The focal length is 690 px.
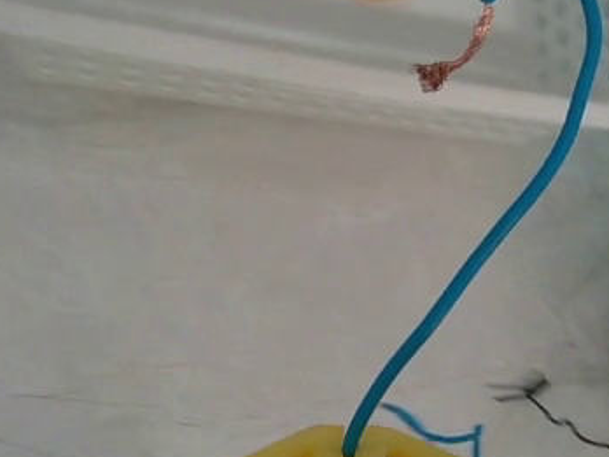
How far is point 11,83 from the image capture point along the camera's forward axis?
0.274m

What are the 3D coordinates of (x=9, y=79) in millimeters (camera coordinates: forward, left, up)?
(274, 115, 58)

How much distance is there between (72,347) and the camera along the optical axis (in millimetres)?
267

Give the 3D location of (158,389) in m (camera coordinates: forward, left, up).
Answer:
(0.274, 0.057, -0.063)

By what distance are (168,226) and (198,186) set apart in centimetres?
2.1

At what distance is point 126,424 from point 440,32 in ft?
0.752

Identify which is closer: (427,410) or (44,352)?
(44,352)

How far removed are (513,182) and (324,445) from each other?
0.279 metres

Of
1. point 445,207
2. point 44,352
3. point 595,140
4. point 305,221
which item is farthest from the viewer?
point 595,140

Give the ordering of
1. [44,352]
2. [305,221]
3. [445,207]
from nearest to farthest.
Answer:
[44,352] < [305,221] < [445,207]

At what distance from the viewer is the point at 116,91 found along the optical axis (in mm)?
284

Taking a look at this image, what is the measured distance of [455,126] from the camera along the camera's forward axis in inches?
12.01

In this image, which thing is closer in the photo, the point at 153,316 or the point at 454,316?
the point at 153,316

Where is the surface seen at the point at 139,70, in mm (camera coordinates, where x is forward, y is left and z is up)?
(253, 60, 58)

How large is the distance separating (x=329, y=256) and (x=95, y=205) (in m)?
0.100

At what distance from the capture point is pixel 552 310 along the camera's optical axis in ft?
1.099

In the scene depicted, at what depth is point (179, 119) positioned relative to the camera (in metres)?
0.292

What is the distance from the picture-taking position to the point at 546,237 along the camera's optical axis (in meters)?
0.341

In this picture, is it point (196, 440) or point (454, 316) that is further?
point (454, 316)

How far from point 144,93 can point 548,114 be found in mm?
161

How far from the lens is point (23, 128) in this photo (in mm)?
273

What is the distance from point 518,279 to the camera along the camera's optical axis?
33.2 centimetres
